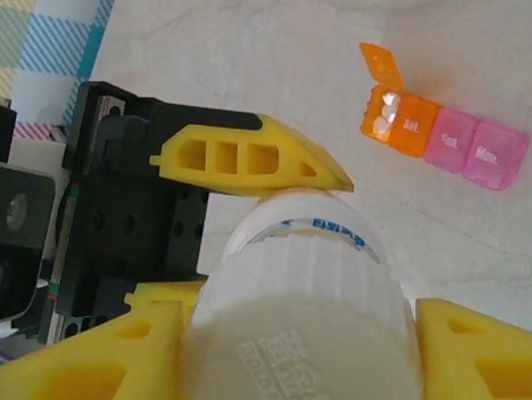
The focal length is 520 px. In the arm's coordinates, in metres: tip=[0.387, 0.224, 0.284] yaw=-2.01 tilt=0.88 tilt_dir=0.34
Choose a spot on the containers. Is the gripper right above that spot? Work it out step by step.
Containers: at (445, 134)
Where the gripper would land: (294, 333)
Error right in the picture ≈ -0.082 m, ignoring height (the point only appears right of the landing spot because of the viewpoint)
Error up in the picture ≈ 0.066 m
Picture right, in the arm's axes = (cos(yaw), sin(yaw)) = (cos(-2.01), sin(-2.01)) = (-0.425, -0.905)
Picture up, in the arm's axes = (-sin(yaw), cos(yaw)) = (0.905, -0.425)
Move = error right * picture right + error up * picture up = -0.082 * (-0.425, -0.905) + 0.066 * (0.905, -0.425) = (0.095, 0.046) m
Target = tip + move = (0.387, 0.224) + (0.095, 0.046) = (0.482, 0.270) m
Distance to move = sqrt(0.095^2 + 0.046^2) = 0.106 m
Lined up (within 0.02 m)? 0.106 >= 0.02, so no
